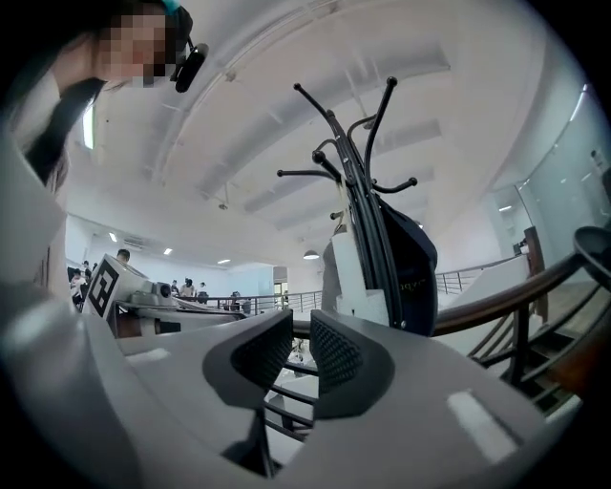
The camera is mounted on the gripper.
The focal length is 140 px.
Which is closer to the camera if you compare the black coat rack seen at x=355, y=157 and the dark bag seen at x=411, y=259?
Answer:
the dark bag
Could you estimate how far the white folded umbrella seen at x=355, y=272 is from the camera (m)?
Answer:
0.17 meters
Could you estimate how far the spot at pixel x=286, y=131 is from the camera (m)?
Answer:
2.07 meters
Does the spot at pixel x=390, y=160 appear closer to the camera than the spot at pixel x=295, y=139 in this picture? Yes or no?
Answer:
no
How far off is the spot at pixel x=264, y=136 from whoever took this picture (m)?
Answer:
2.11 meters
